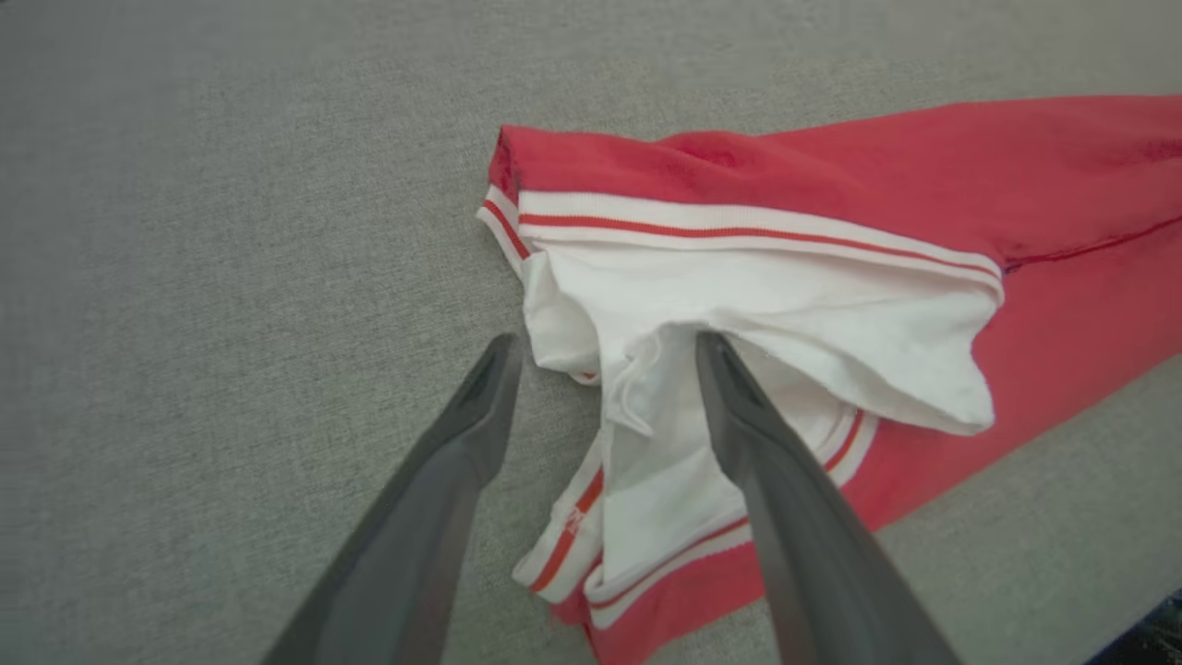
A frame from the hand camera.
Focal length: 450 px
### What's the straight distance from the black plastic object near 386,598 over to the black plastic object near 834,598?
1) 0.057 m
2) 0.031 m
1) 0.057 m

